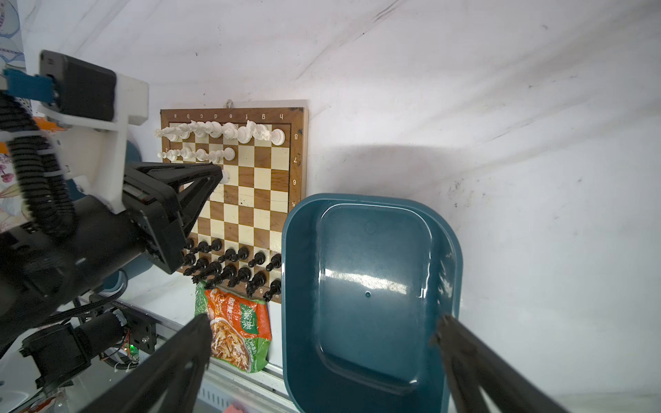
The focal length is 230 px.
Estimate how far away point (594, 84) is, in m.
0.189
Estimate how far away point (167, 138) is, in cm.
34.9
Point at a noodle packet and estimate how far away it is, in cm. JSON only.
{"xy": [239, 321], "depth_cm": 34.3}
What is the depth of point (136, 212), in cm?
16.6
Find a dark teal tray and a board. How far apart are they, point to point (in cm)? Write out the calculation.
Dark teal tray: at (373, 251), depth ≈ 27.1 cm
Board: at (249, 205), depth ≈ 31.1 cm
Gap across the image ≈ 16.5 cm
Depth gap = 31.1 − 27.1 = 4.0 cm
Straight-line distance = √(gap across the image² + depth gap²) = √(16.5² + 4.0²) = 17.0 cm
